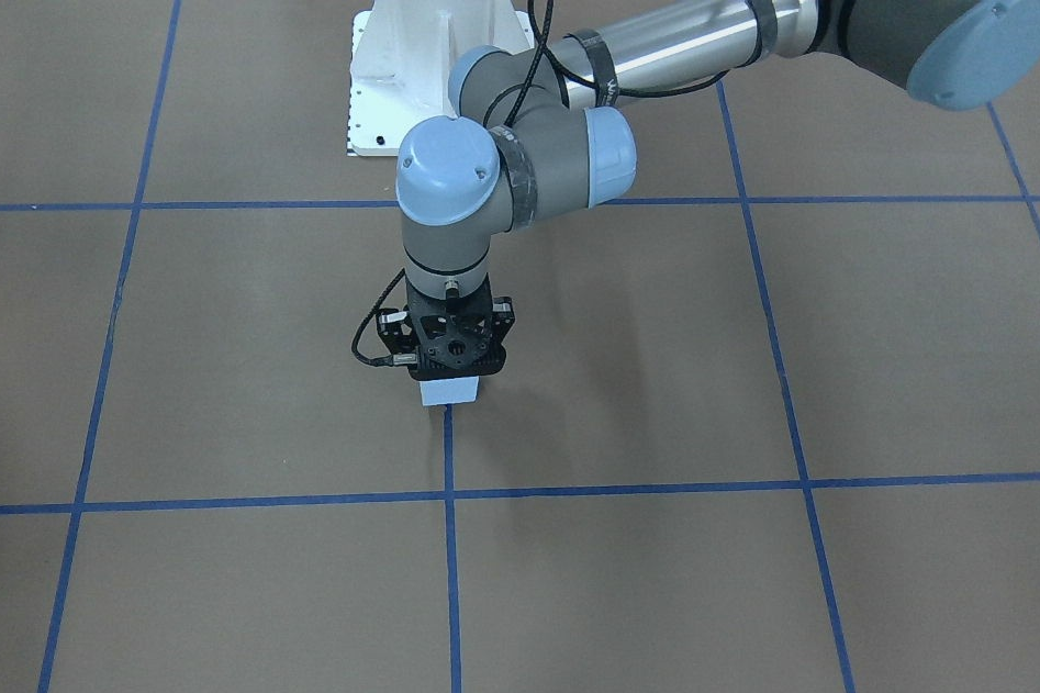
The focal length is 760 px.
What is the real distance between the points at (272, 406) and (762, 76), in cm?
85.2
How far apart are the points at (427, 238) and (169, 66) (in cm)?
71.8
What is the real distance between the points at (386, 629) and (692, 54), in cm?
63.7
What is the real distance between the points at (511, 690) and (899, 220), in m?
0.794
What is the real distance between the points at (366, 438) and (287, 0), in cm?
71.7
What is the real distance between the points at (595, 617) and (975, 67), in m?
0.610
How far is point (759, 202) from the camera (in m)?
1.020
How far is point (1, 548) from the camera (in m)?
0.782
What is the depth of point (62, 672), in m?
0.745
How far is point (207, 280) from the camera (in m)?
0.930
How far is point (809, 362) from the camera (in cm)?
92.5
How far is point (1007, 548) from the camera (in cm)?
84.2
